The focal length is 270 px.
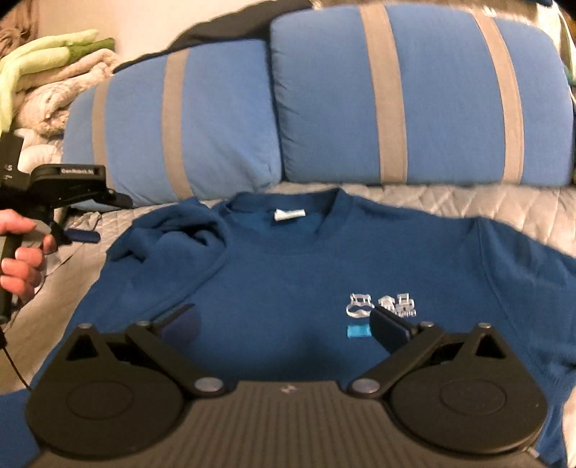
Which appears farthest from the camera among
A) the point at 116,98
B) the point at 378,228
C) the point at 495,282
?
the point at 116,98

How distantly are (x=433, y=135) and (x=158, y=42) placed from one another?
3.093 ft

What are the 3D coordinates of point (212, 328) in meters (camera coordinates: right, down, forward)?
(-0.068, 0.077, 0.231)

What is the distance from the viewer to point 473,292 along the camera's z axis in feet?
0.686

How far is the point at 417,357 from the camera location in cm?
6.6

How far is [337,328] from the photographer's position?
0.710 ft

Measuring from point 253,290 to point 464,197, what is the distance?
336mm

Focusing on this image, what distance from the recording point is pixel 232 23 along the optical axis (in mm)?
403

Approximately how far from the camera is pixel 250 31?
39.3 centimetres

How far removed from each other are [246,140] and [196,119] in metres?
0.107

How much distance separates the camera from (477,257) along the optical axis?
0.765ft

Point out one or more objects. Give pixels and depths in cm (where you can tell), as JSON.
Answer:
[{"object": "pale wall", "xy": [144, 22]}, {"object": "grey quilted cover", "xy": [503, 211], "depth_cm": 28.1}]

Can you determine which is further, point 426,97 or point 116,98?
point 116,98

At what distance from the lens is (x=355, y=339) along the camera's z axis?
8.01 inches

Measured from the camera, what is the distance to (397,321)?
0.324ft

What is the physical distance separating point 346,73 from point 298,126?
0.120 metres

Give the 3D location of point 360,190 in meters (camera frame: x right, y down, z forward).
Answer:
(0.119, -0.088, 0.422)

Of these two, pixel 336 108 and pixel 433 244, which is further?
pixel 336 108
